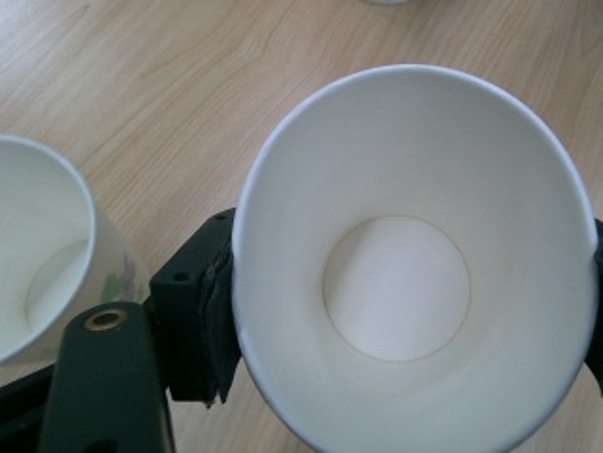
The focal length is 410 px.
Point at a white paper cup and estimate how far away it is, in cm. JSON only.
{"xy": [415, 240], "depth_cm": 13.8}
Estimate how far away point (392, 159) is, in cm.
10.9
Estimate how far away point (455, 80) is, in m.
0.09
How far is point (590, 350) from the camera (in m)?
0.08
